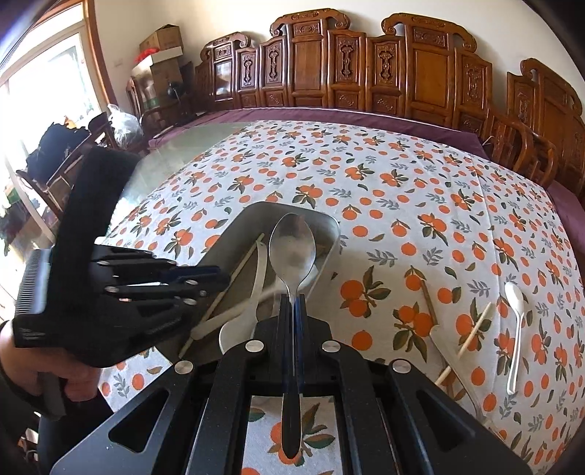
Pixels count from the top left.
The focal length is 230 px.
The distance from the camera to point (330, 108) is 113.9 centimetres.
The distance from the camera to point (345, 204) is 34.1 centimetres.
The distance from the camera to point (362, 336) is 20.0 centimetres.
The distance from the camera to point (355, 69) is 95.5 centimetres.
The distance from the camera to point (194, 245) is 32.0 centimetres.
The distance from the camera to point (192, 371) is 6.1 centimetres.
